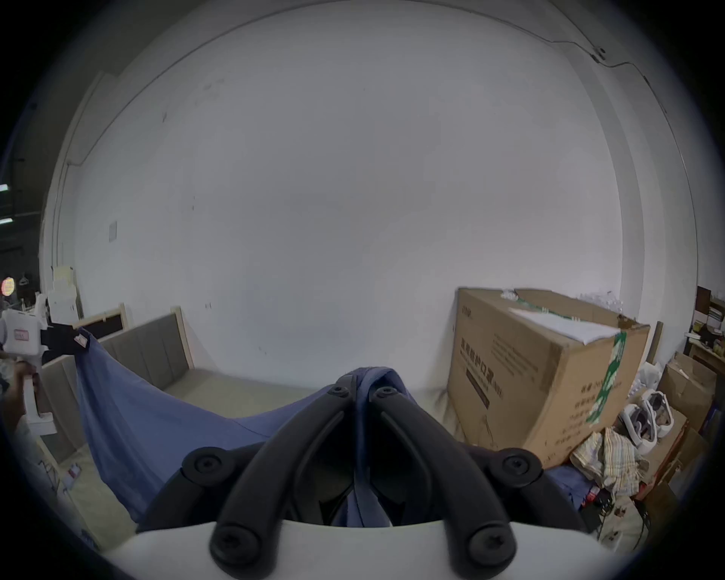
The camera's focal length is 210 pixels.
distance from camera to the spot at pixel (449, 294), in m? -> Roughly 0.879 m.
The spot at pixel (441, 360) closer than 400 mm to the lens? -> No.
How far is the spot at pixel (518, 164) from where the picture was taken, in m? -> Roughly 0.728 m.
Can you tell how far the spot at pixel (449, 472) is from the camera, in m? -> Roughly 0.042 m.
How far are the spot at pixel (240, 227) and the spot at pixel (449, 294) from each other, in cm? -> Roughly 100.9 cm.
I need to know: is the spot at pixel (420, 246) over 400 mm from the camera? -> Yes.
